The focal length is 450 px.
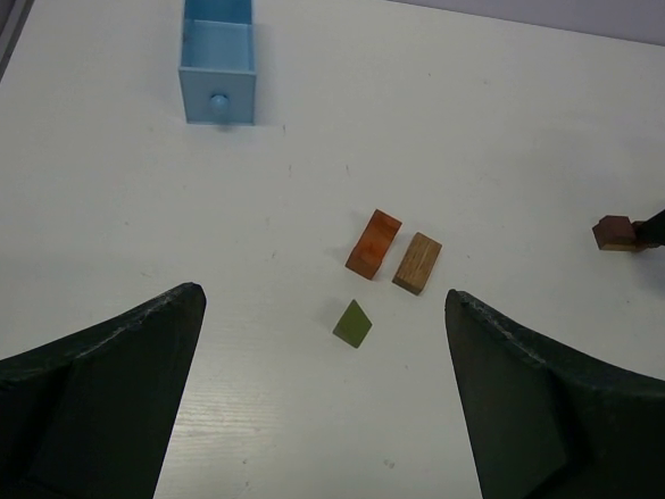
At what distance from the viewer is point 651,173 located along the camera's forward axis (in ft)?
1.915

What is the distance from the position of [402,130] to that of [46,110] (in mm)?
389

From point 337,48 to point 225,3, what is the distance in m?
0.146

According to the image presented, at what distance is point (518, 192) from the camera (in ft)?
1.726

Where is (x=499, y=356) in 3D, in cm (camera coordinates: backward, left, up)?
(-9.7, -3.7, -2.3)

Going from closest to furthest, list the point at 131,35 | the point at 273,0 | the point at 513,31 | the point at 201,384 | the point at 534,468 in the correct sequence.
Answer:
the point at 534,468 < the point at 201,384 < the point at 131,35 < the point at 273,0 < the point at 513,31

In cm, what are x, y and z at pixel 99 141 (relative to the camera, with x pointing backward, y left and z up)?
(-45.6, 23.8, 11.0)

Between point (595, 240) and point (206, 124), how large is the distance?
46.4cm

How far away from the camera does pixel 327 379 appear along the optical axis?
0.392 metres

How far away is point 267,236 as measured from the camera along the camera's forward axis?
442mm

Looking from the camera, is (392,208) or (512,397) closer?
(512,397)

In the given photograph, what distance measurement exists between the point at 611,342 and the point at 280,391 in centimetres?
34.5

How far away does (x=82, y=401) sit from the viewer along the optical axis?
3.27 inches

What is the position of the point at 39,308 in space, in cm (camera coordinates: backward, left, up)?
(-37.5, 24.6, -5.0)

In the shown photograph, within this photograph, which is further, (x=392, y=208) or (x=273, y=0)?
(x=273, y=0)

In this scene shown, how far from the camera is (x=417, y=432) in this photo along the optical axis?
385mm

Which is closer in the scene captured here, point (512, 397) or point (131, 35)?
point (512, 397)

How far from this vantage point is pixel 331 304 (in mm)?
423

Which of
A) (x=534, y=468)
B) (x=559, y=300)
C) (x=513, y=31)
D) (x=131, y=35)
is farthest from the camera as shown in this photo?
(x=513, y=31)

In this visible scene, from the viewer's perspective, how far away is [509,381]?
92mm

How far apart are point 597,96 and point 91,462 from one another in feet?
2.455

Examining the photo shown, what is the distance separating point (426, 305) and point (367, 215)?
0.112 metres

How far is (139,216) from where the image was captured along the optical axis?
428mm
